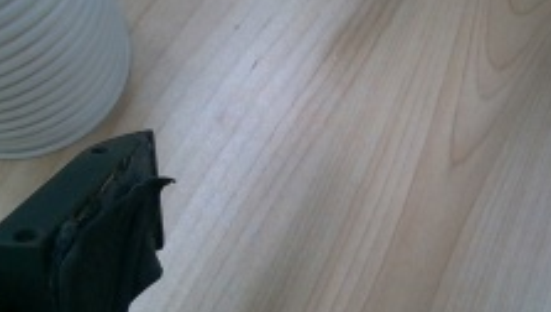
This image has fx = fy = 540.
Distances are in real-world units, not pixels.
distance between the point at x=164, y=288 and the point at x=453, y=290: 9.2 centimetres
the point at x=159, y=112 depth estimate: 19.0 centimetres
the point at x=164, y=288 z distance from camera: 16.8 centimetres
the point at x=223, y=134 depth value: 18.8 centimetres
camera depth of the point at x=453, y=290: 17.0 centimetres
sensor-to-point at x=107, y=82 distance: 17.9 centimetres
